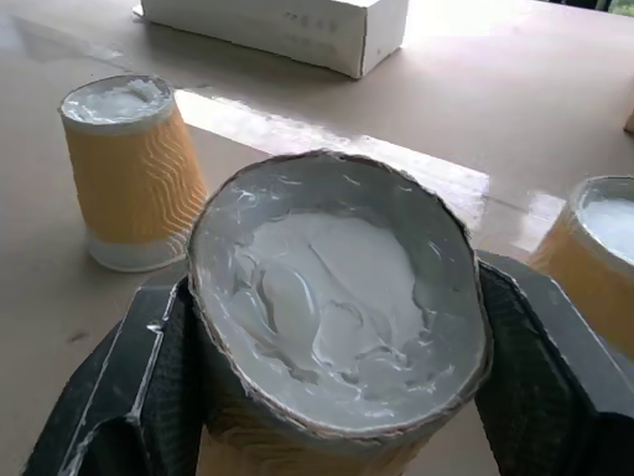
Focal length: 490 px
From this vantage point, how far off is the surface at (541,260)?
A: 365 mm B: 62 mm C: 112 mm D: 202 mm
D
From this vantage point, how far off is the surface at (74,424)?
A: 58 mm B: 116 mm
A
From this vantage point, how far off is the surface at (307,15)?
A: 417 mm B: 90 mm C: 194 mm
A
